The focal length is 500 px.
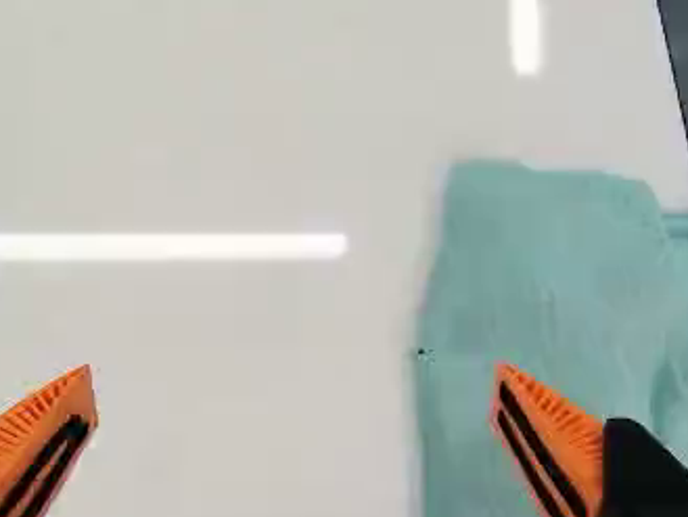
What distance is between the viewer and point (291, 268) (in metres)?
0.313

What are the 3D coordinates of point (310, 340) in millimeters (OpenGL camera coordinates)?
(-22, -51, -305)

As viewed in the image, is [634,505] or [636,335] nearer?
[634,505]

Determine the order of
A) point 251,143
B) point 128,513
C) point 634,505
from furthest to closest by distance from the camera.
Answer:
point 251,143
point 128,513
point 634,505

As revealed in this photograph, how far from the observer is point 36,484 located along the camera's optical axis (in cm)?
13.1

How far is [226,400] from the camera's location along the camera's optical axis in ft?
0.961

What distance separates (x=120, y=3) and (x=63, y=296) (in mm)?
209

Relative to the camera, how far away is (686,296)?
31.4 cm

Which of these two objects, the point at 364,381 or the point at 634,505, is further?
the point at 364,381

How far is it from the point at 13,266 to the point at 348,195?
21.9 cm

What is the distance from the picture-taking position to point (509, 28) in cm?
36.1

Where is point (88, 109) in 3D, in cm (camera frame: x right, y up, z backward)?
(-17.2, 10.0, -31.9)

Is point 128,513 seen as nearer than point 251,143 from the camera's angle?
Yes

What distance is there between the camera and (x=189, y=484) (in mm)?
281

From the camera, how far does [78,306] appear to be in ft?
0.965

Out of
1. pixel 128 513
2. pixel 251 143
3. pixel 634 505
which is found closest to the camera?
pixel 634 505

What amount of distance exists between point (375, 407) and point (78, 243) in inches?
8.37

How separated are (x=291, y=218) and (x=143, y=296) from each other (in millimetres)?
106

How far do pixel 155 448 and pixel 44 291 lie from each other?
121mm

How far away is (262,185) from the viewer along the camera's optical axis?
32.1 centimetres

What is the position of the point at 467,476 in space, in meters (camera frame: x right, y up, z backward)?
(0.066, -0.119, -0.279)

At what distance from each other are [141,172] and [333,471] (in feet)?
0.732

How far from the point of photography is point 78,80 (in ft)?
1.058
